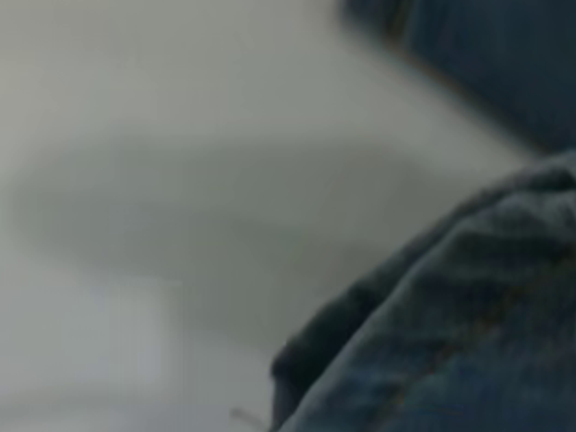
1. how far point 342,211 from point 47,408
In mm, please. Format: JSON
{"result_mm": 71}
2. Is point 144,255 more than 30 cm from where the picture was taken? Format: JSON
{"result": false}
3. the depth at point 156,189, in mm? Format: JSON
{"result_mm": 228}
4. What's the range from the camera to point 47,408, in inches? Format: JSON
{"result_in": 8.6}
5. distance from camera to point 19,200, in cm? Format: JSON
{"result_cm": 22.5}
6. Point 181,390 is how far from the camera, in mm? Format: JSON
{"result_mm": 221}
